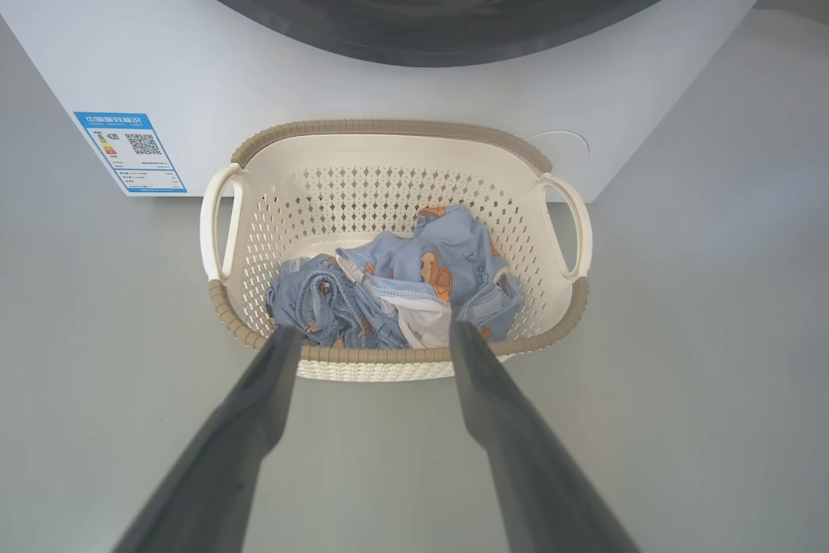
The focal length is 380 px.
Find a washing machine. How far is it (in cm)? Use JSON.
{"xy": [262, 76], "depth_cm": 30.4}
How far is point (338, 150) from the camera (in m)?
0.359
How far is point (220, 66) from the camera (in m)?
0.295
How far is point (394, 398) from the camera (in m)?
0.356
